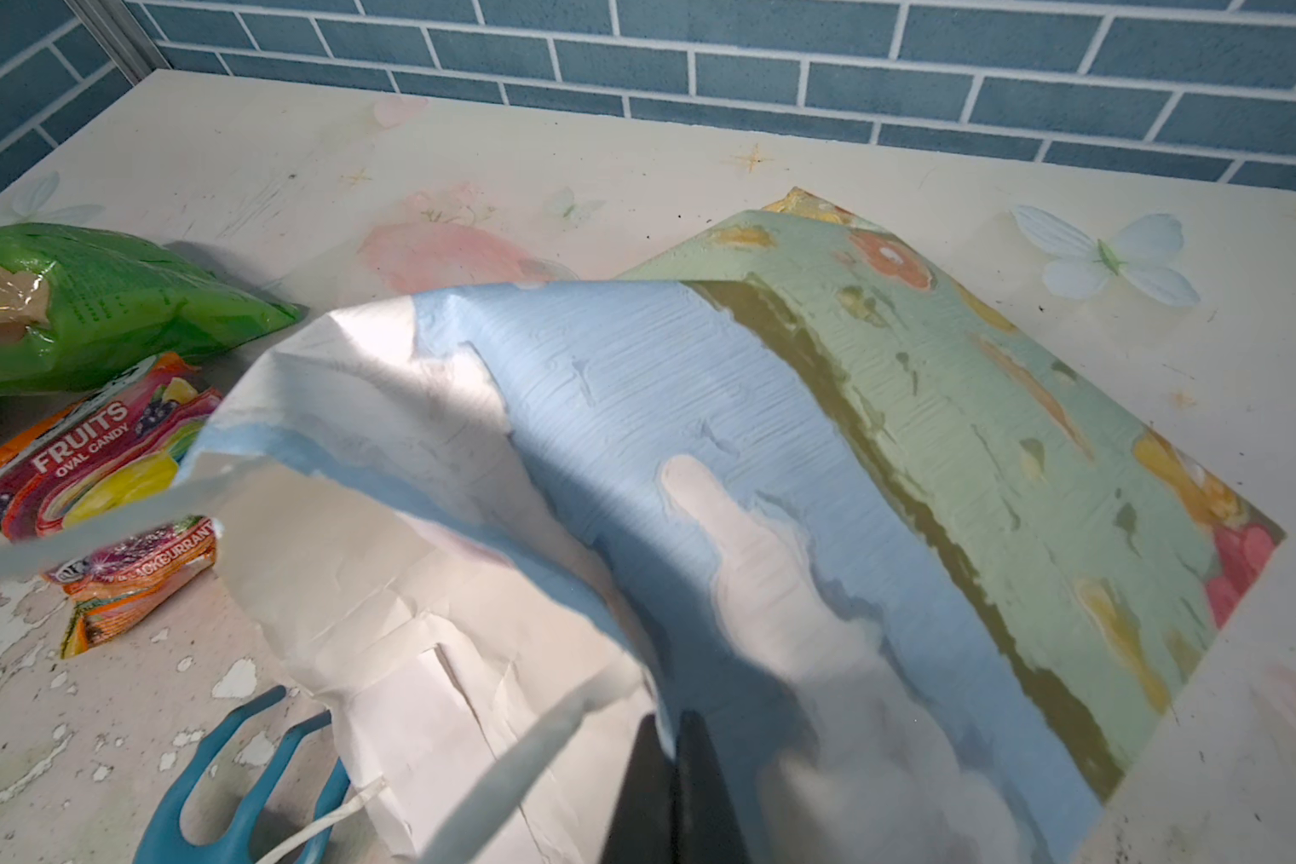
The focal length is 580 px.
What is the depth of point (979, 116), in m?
0.426
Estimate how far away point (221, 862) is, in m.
0.209
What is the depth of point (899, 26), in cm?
39.4
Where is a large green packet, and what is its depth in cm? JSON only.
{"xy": [29, 307], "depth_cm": 29.0}
